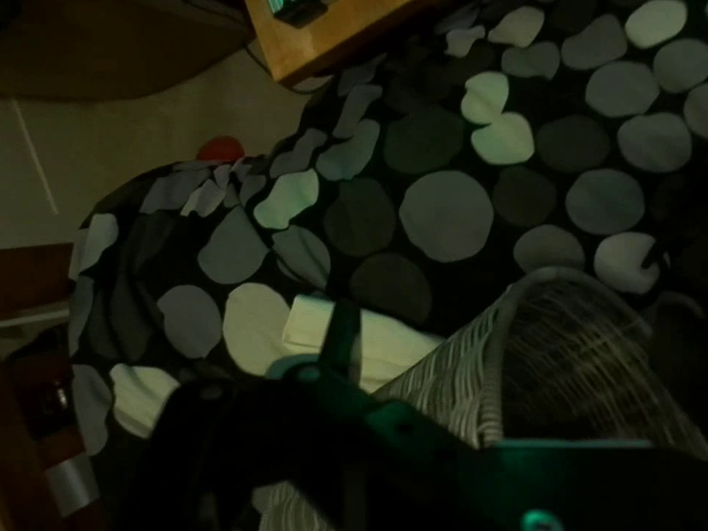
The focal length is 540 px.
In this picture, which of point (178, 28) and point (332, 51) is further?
point (178, 28)

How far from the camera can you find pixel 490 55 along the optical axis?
1.610 feet

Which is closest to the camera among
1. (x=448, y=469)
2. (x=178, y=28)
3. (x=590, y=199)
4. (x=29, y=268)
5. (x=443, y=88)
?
(x=448, y=469)

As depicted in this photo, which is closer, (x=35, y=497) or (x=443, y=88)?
(x=443, y=88)

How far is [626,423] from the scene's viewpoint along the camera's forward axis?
0.41m

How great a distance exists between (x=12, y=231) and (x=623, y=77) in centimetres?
180.2

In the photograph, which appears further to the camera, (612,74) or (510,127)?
(510,127)

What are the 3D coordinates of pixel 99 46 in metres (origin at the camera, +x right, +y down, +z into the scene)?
(-0.579, -0.502, 1.303)

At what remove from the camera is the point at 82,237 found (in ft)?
2.66

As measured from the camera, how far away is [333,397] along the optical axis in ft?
0.36

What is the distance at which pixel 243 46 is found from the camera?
58.67 inches

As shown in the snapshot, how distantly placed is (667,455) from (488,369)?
159mm

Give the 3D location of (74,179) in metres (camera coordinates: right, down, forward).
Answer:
(-0.908, -0.282, 1.869)

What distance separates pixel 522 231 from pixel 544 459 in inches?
14.35

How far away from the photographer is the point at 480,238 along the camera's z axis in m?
0.45

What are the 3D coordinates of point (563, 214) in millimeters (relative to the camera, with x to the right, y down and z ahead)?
(166, -40, 416)

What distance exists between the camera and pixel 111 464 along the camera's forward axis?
65.3 cm

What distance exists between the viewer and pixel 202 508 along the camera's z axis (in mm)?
83

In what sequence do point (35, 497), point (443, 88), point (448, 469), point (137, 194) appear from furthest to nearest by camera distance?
point (137, 194) → point (35, 497) → point (443, 88) → point (448, 469)

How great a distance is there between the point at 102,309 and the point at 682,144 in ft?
2.11

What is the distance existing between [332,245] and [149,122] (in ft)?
4.58

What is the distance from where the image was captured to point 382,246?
19.86 inches

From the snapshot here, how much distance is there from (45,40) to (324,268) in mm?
1058
